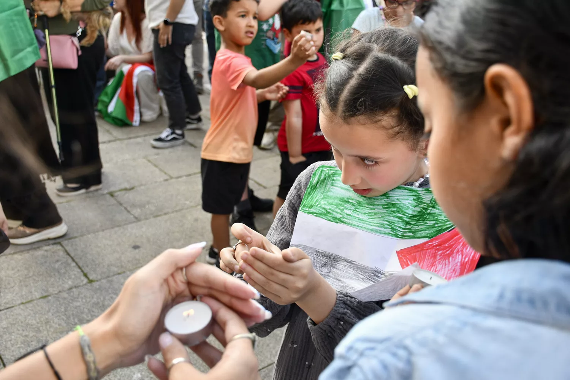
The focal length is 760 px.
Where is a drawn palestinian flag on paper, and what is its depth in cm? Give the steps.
Location: (376, 232)
Edges: (297, 219), (477, 253)
Apparent size = sqrt((477 - 297)^2 + (253 - 219)^2) = 183 px
Real size: about 26.0 cm
Depth = focal length * real size / apparent size = 760 * 26.0 / 183 = 108.0 cm
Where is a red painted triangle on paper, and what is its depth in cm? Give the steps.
Location: (442, 255)
Edges: (396, 253), (478, 255)
Apparent size = sqrt((478 - 396)^2 + (255 - 253)^2) = 82 px
Real size: about 11.5 cm
Depth = focal length * real size / apparent size = 760 * 11.5 / 82 = 106.6 cm
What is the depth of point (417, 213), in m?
1.086
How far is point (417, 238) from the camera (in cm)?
107.6
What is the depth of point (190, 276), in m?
0.963
